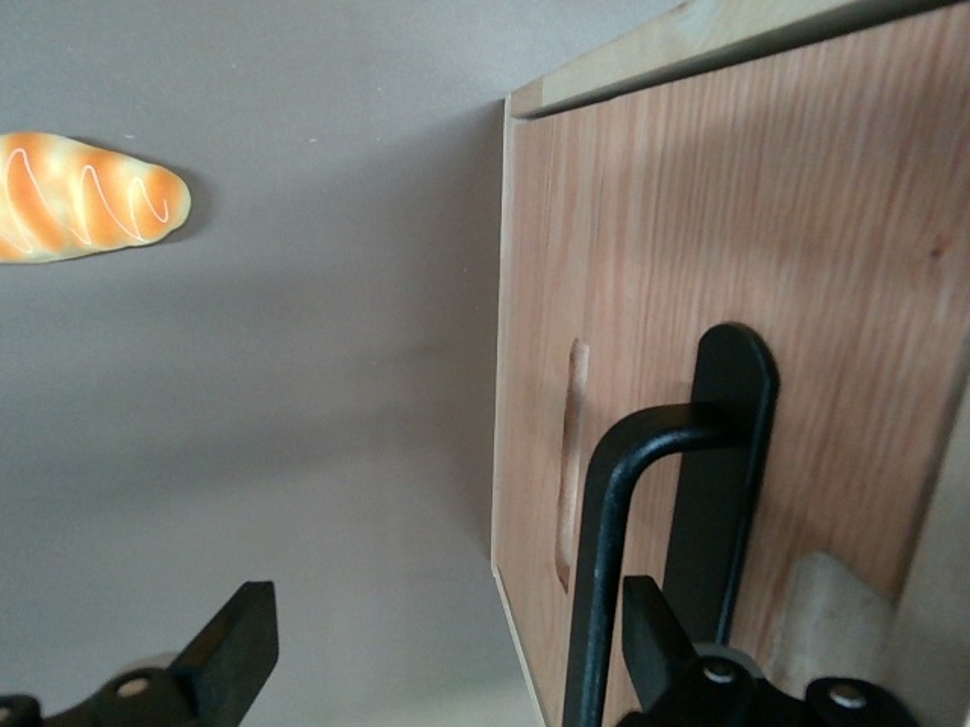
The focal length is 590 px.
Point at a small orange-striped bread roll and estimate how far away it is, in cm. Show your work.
Location: (84, 197)
Edge pixels: (95, 146), (95, 253)
Span in the image = 253 - 146 = 107 px
Real span ≈ 5.4 cm
Distance = focal length × real span / span in the image = 590 × 5.4 / 107 = 29.8 cm
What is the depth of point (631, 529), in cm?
20.5
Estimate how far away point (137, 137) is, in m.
0.317
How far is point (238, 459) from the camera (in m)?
0.389
